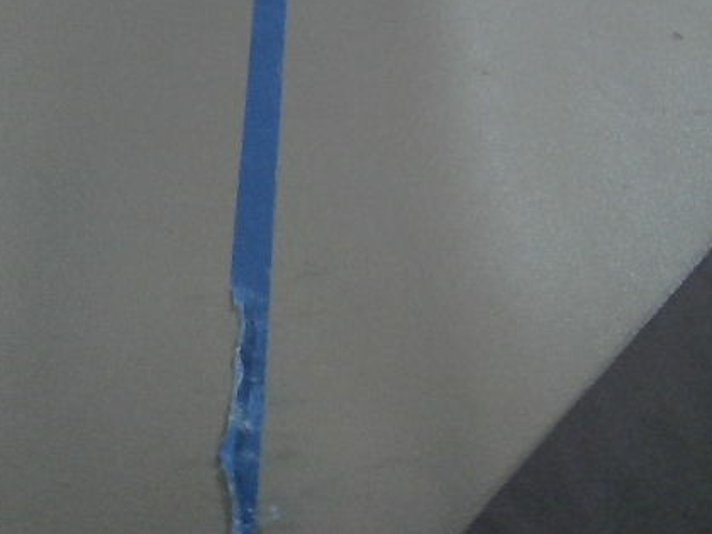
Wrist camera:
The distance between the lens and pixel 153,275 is 20 cm.
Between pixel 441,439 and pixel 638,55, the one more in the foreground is pixel 441,439.
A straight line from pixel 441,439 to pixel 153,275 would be 8 cm long.
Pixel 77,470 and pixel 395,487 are 7 cm apart.
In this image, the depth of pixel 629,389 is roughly 18 cm.
